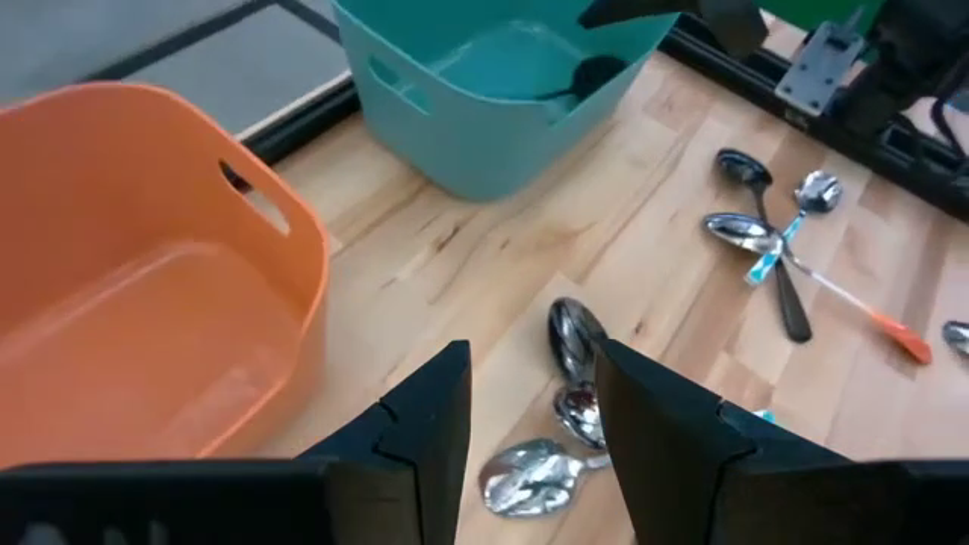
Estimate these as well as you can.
If the dark spoon at (742, 167) gets towed away from the middle of the image, which side goes last, left or right?
left

If one arm comes in from the left edge of the photo and another from the right, which arm is nearer to the dark spoon at (742, 167), left or right?
right

